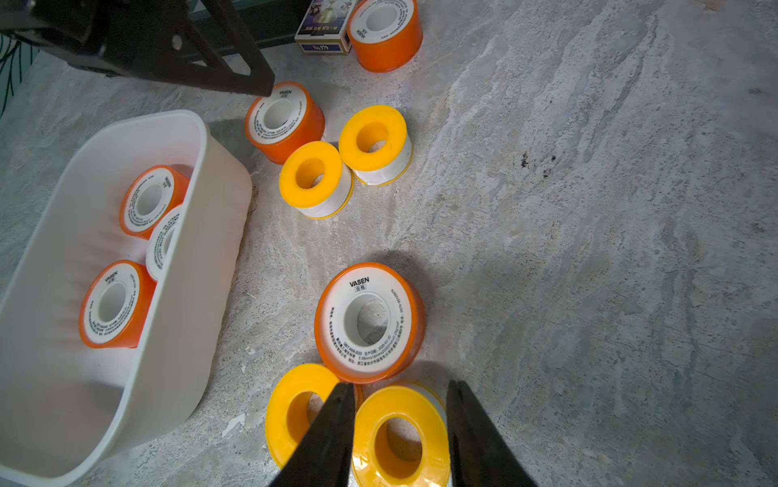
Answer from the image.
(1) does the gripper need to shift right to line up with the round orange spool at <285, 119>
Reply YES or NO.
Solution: NO
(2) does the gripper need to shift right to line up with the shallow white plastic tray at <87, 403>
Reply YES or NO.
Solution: NO
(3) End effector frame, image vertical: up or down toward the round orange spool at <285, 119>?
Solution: up
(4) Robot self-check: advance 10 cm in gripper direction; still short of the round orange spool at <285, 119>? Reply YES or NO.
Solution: YES
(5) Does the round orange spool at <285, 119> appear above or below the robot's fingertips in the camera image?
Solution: above
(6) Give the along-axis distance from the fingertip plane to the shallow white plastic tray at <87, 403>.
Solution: 8.6 cm
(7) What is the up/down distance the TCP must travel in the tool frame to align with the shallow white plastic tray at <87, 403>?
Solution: down 13.1 cm
